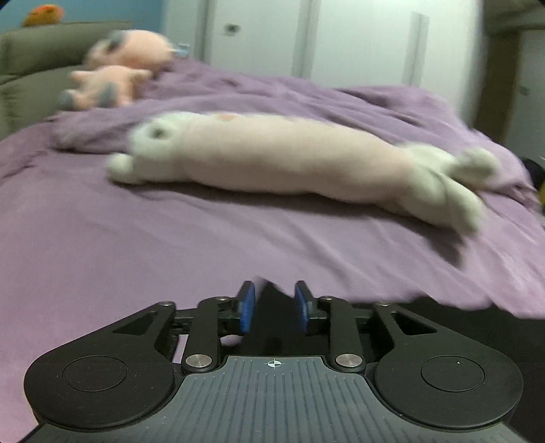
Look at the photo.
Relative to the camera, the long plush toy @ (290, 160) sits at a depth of 35.0 cm.
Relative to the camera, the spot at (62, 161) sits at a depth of 48.9 cm.
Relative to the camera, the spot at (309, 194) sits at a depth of 42.7 cm.
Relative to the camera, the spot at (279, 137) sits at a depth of 35.0 cm.
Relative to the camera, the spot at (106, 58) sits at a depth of 58.3 cm.
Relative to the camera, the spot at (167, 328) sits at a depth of 7.8 cm.
